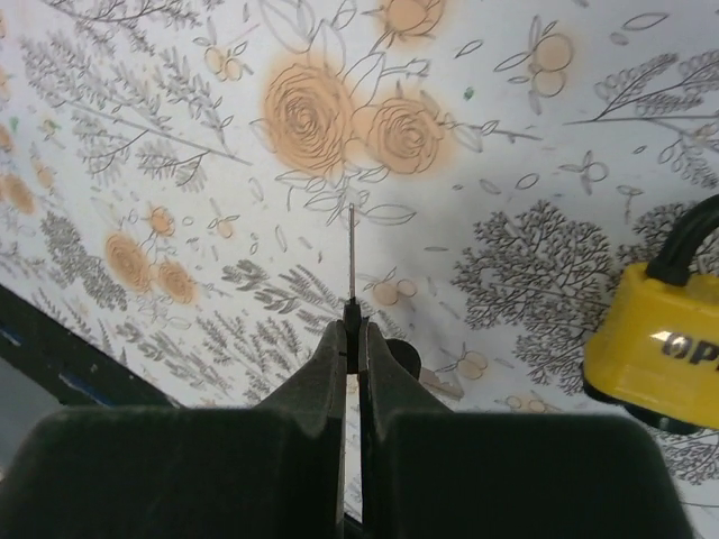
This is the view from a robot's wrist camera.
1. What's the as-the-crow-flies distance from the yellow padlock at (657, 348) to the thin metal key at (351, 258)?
Close to 4 in.
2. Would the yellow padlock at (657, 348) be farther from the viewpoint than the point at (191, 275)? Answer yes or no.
no
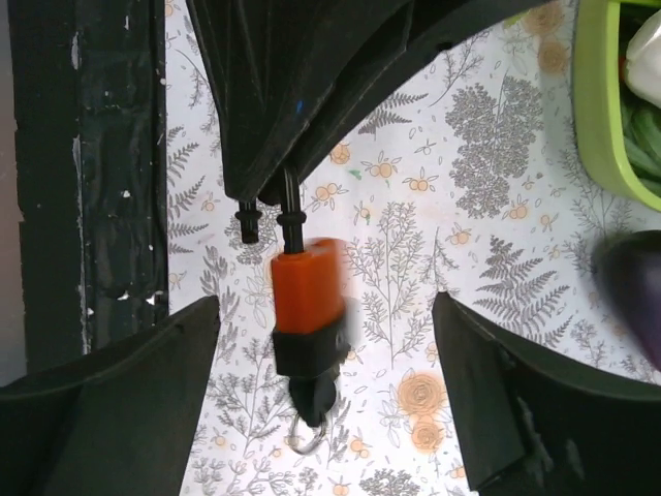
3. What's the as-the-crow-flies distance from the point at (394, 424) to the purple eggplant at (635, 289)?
Close to 9 in.
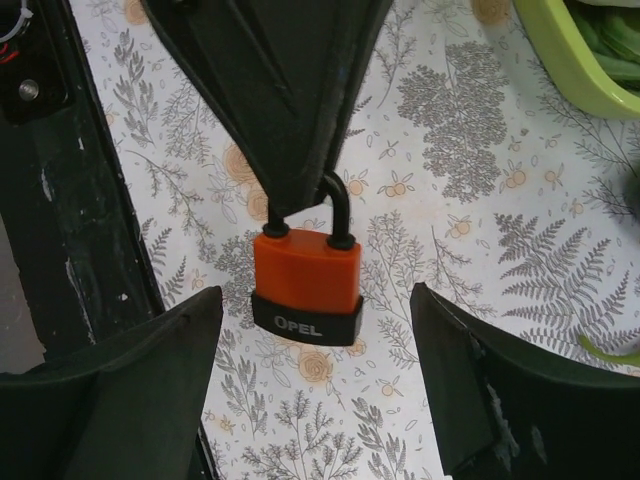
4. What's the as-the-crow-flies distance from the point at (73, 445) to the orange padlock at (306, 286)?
Close to 4 in.
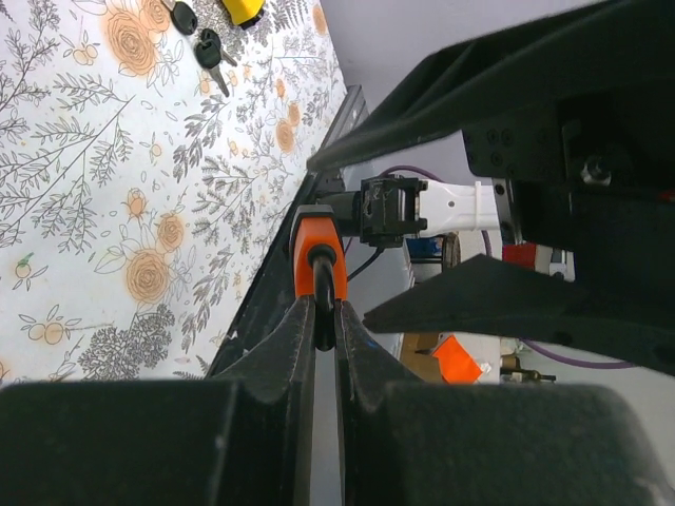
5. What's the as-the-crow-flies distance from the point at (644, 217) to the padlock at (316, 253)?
Close to 4 in.
